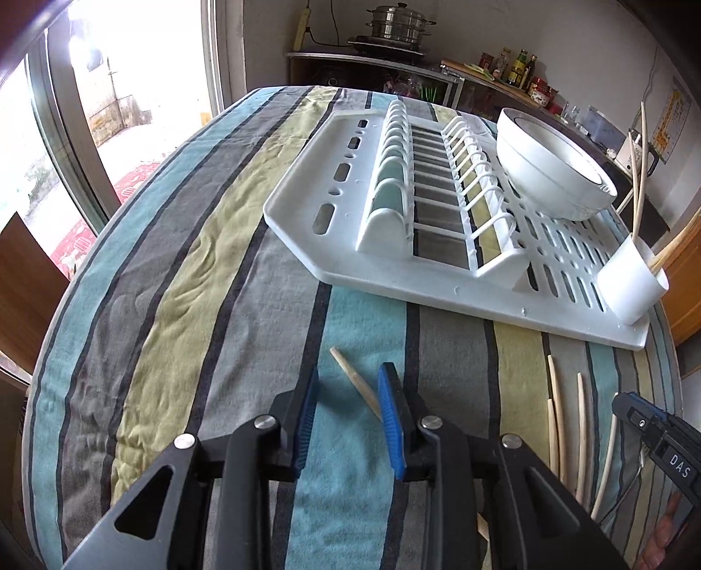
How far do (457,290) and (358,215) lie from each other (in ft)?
0.264

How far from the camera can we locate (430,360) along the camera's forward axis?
0.136m

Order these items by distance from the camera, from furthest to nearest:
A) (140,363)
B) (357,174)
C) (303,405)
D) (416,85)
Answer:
1. (416,85)
2. (357,174)
3. (140,363)
4. (303,405)

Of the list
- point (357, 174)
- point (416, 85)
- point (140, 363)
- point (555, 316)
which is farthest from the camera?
point (416, 85)

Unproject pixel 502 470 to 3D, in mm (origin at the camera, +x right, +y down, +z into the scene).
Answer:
(45, 48, 56)

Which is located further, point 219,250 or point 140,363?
point 219,250

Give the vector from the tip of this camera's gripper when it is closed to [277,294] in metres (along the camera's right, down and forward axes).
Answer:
(-0.039, -0.039, 0.018)

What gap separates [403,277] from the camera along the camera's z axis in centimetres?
14.6

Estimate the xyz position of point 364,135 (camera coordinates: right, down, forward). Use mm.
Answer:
(19, -177, 249)

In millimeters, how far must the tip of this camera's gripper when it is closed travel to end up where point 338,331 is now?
22

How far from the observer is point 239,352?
12.9cm

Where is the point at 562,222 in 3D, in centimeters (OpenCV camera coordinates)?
(24.1, -8.8, 21.9)

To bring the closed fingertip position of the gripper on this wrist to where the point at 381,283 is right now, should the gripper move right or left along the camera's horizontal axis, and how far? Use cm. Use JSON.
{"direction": "right", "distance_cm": 1.9}

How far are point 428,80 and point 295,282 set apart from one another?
1158 mm

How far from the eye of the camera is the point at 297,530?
0.285 ft

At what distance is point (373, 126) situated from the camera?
0.266 m

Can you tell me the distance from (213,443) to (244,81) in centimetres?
113.1

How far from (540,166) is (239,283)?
255mm

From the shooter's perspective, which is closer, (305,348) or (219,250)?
(305,348)

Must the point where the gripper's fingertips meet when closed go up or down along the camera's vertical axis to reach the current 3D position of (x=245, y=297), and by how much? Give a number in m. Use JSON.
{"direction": "up", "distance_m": 0.037}

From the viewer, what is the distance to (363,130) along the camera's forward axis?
258 mm

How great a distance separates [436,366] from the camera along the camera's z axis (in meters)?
0.135

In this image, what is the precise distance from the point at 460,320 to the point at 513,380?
0.050 meters

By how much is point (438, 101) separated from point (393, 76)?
24.4cm

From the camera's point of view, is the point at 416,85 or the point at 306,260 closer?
the point at 306,260

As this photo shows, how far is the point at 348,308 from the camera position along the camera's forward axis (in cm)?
14.8

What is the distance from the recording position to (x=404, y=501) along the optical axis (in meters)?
0.097
